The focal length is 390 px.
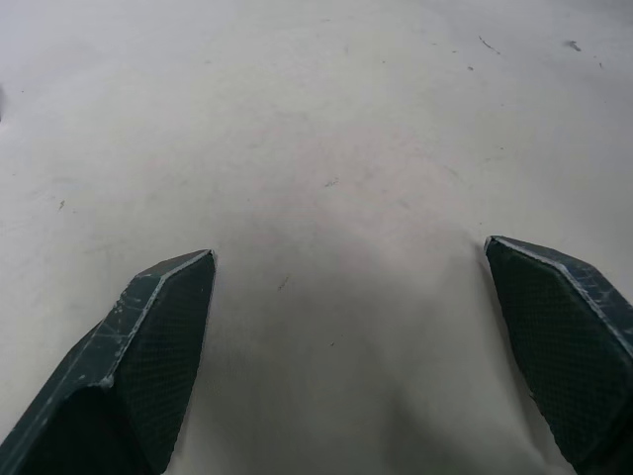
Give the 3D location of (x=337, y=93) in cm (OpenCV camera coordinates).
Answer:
(0.8, -5.3, 14.6)

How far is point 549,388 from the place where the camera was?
2.89 inches

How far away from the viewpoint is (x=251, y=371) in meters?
0.09

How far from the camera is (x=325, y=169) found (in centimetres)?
12.4

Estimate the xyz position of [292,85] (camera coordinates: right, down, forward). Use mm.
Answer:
(-9, -58, 149)

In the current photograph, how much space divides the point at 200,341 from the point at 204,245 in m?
0.03

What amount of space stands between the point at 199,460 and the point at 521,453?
66mm

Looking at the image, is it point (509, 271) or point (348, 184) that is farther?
point (348, 184)

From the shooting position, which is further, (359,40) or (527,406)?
(359,40)

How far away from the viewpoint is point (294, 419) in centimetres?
8.4

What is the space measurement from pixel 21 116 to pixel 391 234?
0.14 m

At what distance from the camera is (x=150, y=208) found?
0.12 meters

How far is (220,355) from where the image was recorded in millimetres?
92

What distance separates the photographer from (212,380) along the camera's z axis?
89mm

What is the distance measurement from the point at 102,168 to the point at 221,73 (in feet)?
0.20

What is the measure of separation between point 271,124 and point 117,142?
0.05 metres

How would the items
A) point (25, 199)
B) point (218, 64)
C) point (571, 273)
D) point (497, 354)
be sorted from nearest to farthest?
1. point (571, 273)
2. point (497, 354)
3. point (25, 199)
4. point (218, 64)

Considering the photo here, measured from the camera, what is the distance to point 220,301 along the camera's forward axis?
0.330ft

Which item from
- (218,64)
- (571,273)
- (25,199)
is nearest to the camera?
(571,273)

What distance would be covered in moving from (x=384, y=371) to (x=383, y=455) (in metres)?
0.02

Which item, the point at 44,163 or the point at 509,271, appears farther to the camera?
the point at 44,163

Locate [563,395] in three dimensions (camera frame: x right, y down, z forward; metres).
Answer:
(0.044, 0.028, 0.069)

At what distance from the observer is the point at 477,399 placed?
0.09m
